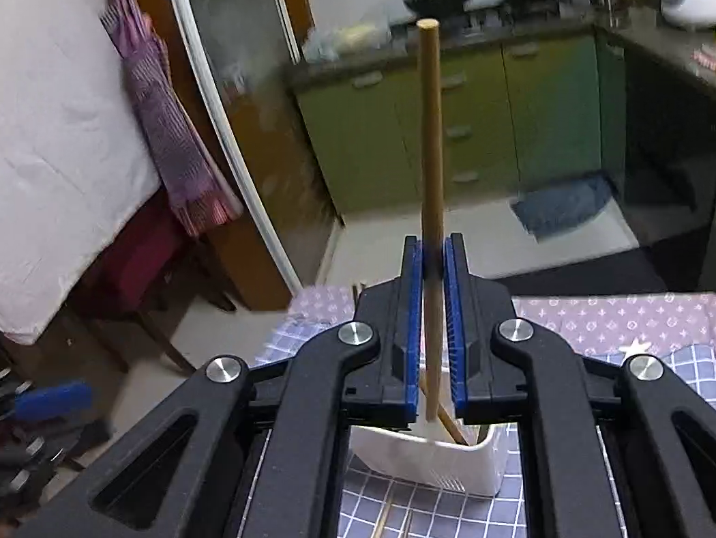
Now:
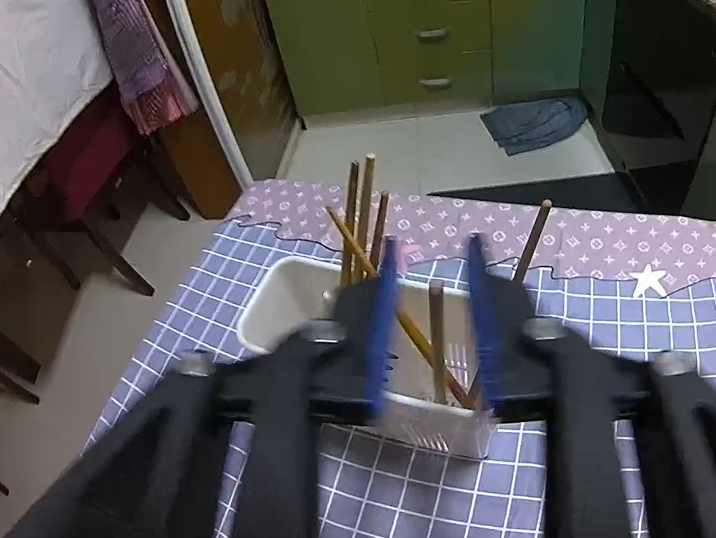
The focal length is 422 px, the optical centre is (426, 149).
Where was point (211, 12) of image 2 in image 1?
[250, 123]
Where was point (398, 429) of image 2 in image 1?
[424, 470]
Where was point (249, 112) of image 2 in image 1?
[290, 214]
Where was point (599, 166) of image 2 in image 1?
[625, 241]
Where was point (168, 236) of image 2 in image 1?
[217, 327]
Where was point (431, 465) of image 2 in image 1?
[451, 502]
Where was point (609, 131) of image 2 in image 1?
[631, 206]
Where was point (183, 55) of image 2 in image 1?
[226, 164]
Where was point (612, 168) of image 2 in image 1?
[637, 243]
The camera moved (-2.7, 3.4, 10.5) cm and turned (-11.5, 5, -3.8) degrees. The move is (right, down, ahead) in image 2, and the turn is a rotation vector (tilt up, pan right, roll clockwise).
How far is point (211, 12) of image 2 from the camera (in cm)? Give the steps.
In image 1: (250, 123)
Lens distortion: too large to triangulate
Depth by eye: about 115.0 cm
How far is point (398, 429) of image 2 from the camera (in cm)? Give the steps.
In image 1: (424, 470)
Lens distortion: too large to triangulate
Depth by eye: about 22.2 cm
